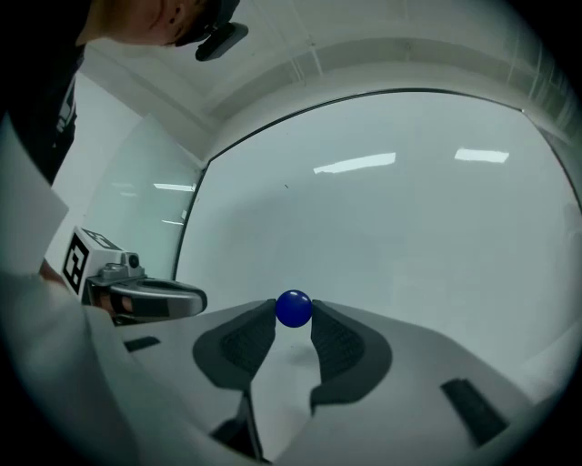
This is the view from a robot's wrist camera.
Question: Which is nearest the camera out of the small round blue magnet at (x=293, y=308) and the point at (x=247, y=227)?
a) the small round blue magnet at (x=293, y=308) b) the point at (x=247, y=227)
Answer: a

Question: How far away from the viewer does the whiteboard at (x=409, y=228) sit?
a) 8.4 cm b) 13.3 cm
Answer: b

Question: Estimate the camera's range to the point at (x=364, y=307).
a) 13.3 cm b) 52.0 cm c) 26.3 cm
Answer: a

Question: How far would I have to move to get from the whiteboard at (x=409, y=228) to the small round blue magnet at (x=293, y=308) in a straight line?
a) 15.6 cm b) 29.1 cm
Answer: a

